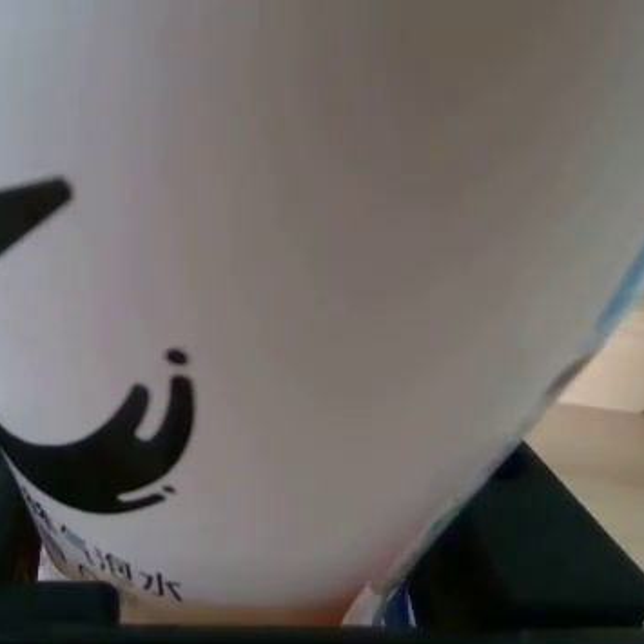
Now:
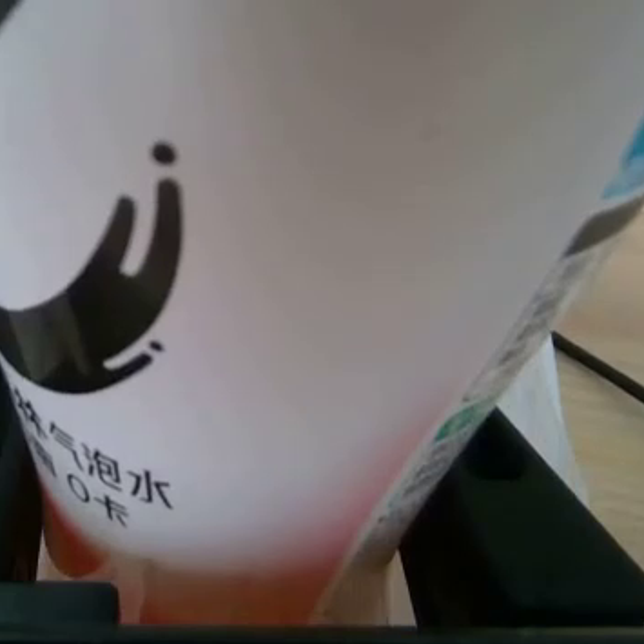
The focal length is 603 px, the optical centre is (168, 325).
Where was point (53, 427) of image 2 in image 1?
moved
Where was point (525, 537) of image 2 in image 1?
on the gripper
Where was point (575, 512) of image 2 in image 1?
on the gripper
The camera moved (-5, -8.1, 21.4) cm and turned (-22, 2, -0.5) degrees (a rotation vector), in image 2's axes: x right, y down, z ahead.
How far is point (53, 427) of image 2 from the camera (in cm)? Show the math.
Match in image 1: it moved, so can't triangulate
Depth ≈ 6.7 cm
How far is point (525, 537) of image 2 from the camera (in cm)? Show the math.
Match in image 1: it moves with the camera, so can't triangulate
Depth ≈ 7.4 cm
